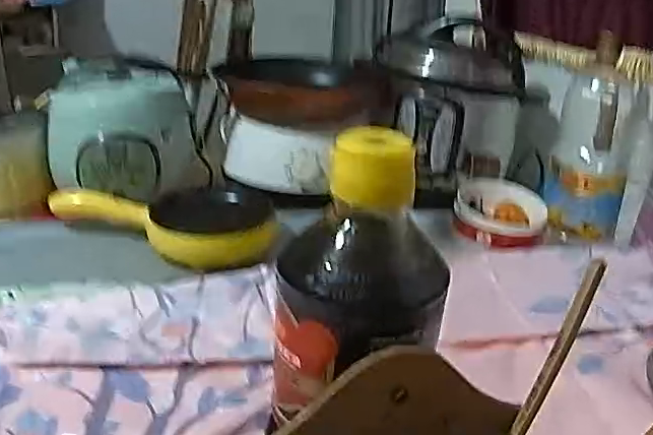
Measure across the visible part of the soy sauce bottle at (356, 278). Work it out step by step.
True span ≈ 7.2 cm
Edges: (277, 276), (447, 282)
Span in pixels = √((447 − 277)² + (282 − 276)²) = 170 px
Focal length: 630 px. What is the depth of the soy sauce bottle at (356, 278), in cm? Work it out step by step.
Distance from the camera = focal length × true span / span in pixels = 630 × 7.2 / 170 = 26.7 cm
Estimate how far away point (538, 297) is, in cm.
63.9
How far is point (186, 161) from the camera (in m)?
0.857
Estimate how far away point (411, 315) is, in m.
0.247
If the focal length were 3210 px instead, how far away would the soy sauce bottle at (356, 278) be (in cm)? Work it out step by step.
Distance from the camera = focal length × true span / span in pixels = 3210 × 7.2 / 170 = 136.0 cm
